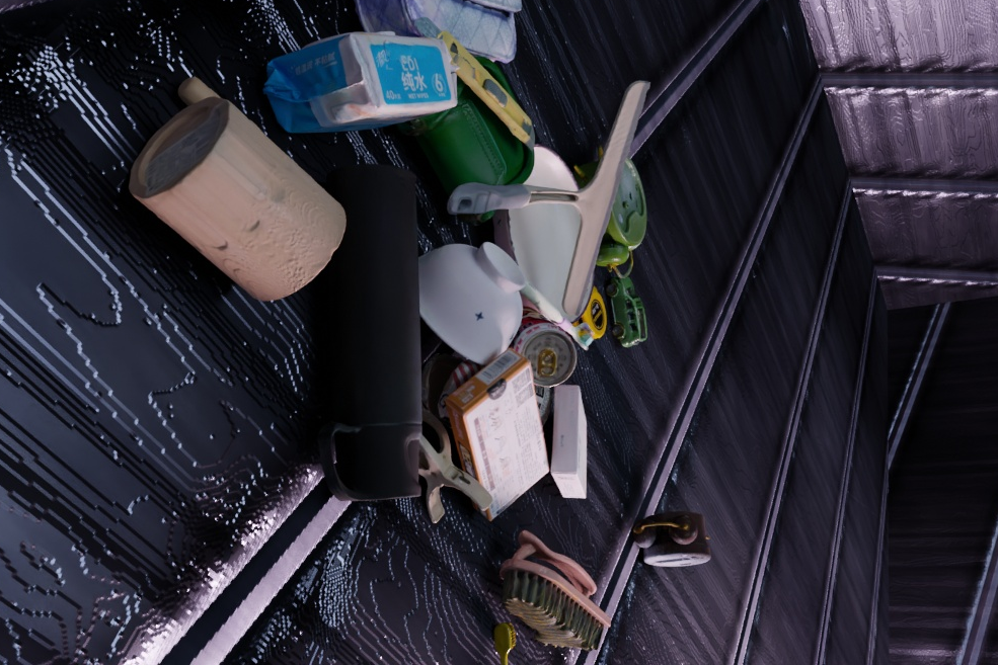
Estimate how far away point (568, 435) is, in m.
0.913
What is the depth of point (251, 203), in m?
0.549
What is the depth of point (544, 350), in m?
0.820
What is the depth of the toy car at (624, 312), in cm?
116.9
